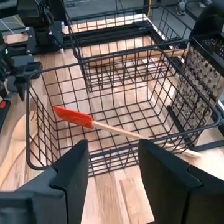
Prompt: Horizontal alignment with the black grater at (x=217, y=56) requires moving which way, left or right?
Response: Right

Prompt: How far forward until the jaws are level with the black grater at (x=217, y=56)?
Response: 204mm

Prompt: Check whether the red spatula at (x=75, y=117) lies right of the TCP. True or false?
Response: False

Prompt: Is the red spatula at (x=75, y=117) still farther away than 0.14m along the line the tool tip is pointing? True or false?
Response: True

